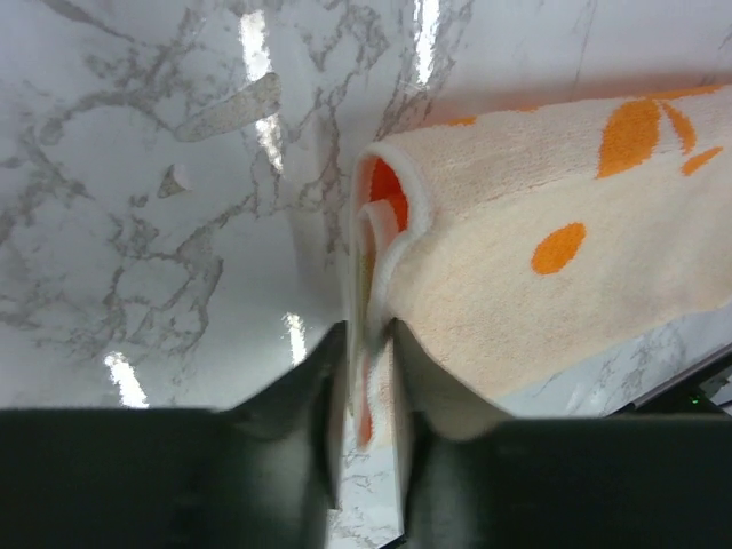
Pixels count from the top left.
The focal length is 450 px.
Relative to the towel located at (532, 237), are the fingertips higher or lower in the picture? lower
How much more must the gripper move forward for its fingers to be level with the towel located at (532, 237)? 3.0 cm
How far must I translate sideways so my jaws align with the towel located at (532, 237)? right 5.8 cm
